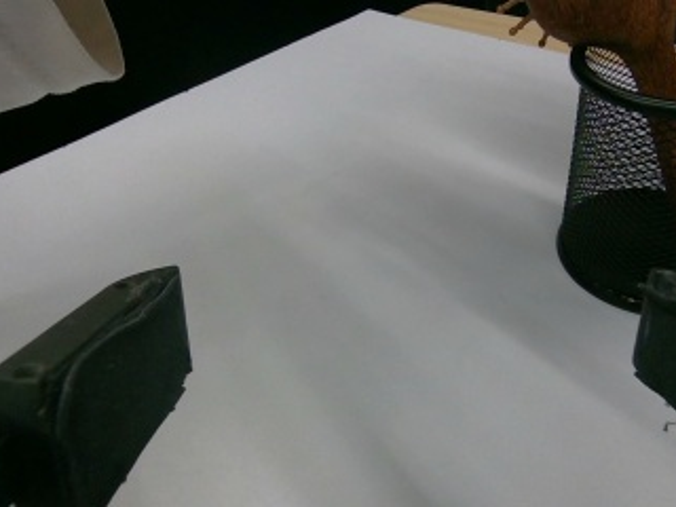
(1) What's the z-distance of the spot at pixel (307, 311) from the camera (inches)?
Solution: The camera is 9.2 inches from the spot at pixel (307, 311).
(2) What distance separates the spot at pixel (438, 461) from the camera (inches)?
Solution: The spot at pixel (438, 461) sits about 6.6 inches away.
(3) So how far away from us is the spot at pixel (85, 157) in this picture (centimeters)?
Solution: Roughly 41.7 centimeters.
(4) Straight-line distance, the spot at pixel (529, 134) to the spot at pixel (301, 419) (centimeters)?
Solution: About 23.4 centimeters, straight-line.
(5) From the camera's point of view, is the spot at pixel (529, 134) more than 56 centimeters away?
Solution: no
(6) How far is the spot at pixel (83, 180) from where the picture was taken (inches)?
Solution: Somewhere near 15.3 inches.
